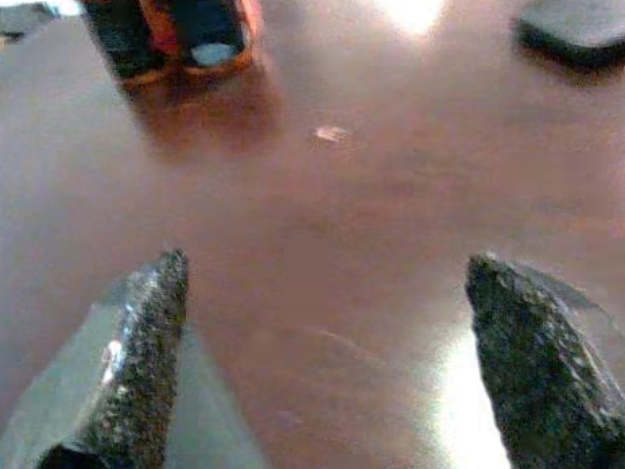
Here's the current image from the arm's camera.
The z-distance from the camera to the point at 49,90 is 19.5 in.
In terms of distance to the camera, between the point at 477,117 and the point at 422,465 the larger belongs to the point at 477,117.
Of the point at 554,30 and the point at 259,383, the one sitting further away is the point at 554,30.
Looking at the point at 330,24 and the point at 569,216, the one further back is the point at 330,24.
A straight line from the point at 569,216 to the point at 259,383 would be 5.5 in long.
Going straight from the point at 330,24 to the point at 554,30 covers 7.4 in.
